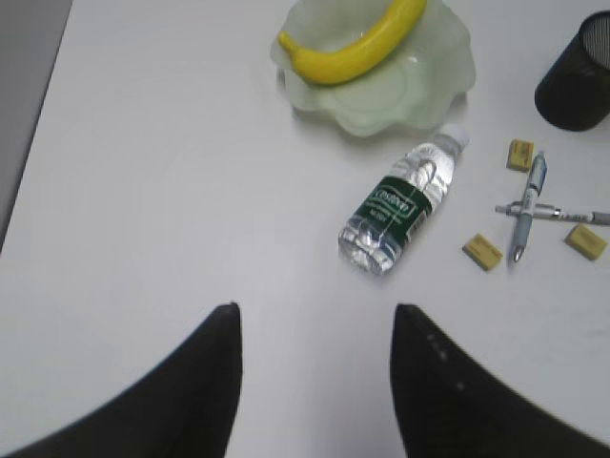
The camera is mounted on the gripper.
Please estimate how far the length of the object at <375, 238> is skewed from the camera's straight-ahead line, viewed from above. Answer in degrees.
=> 41
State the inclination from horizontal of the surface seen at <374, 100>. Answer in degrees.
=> 1
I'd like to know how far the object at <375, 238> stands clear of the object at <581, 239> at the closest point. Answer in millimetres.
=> 126
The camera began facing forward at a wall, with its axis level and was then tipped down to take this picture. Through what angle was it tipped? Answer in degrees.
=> 69
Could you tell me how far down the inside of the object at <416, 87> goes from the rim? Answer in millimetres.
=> 49
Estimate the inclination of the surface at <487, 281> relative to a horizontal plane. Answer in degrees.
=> 0
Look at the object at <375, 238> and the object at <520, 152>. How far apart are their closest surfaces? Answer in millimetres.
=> 55
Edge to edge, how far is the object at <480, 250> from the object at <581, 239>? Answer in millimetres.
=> 71
